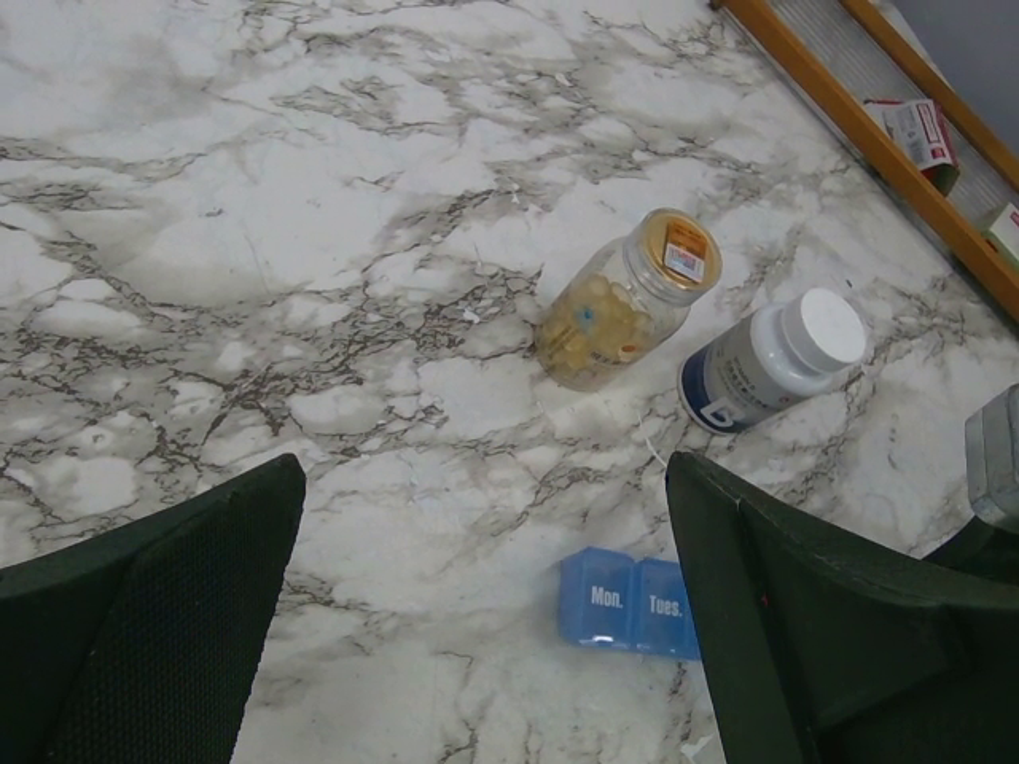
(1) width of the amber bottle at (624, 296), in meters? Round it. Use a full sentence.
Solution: Measured across, the amber bottle at (624, 296) comes to 0.05m.
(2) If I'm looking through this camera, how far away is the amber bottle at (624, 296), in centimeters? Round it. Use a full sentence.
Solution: Relative to the camera, the amber bottle at (624, 296) sits at a depth of 26cm.
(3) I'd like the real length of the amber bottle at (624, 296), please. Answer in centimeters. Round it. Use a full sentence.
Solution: The longest measurement of the amber bottle at (624, 296) is around 10cm.
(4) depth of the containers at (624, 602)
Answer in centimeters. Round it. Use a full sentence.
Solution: The camera sees the containers at (624, 602) at a depth of 26cm.
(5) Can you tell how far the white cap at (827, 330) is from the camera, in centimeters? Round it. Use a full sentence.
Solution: Looking through the camera, the white cap at (827, 330) is about 28cm away.
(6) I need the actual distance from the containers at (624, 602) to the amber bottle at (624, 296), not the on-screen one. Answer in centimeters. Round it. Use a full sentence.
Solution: From the containers at (624, 602) to the amber bottle at (624, 296) it is 13cm.
